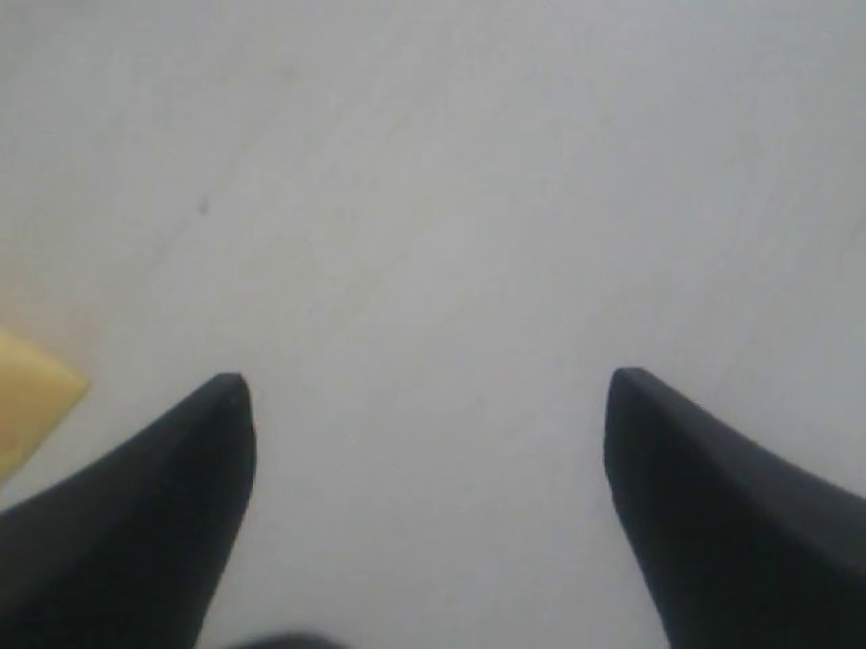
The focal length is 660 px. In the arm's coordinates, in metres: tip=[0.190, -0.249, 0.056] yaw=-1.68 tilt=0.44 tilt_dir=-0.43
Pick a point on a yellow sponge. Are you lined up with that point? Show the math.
Yellow sponge: at (29, 394)
Spot straight below the gripper: (399, 419)
Error right in the image ≈ -0.095 m
Error up in the image ≈ 0.009 m
Image right, in the arm's axes = (cos(yaw), sin(yaw)) = (cos(-1.68), sin(-1.68)) = (-0.109, -0.994)
Image up, in the arm's axes = (-sin(yaw), cos(yaw)) = (0.994, -0.109)
Move = error right × image right + error up × image up = -0.095 × (-0.109, -0.994) + 0.009 × (0.994, -0.109) = (0.019, 0.093) m
New position = tip + move = (0.190, -0.249) + (0.019, 0.093) = (0.209, -0.156) m
Distance to move = √(0.019² + 0.093²) = 0.095 m
Lined up (within 0.02 m)? 0.095 ≥ 0.02, so no
